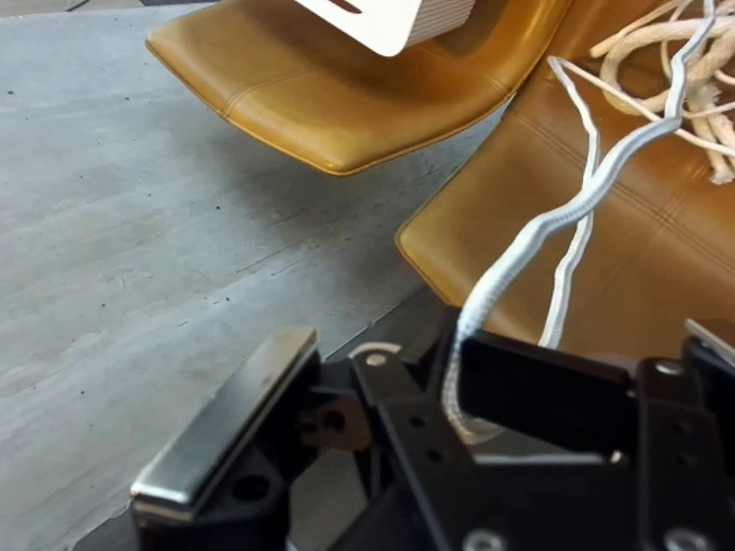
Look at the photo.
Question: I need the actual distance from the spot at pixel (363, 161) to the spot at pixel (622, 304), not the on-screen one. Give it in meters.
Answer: 0.30m

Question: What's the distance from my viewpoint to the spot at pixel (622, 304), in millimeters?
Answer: 569mm

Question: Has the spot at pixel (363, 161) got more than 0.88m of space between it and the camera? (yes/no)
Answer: no

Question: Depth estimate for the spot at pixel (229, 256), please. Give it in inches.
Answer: 28in

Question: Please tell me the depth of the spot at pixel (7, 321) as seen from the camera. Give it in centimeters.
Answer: 55cm

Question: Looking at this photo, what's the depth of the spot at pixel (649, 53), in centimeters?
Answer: 60cm

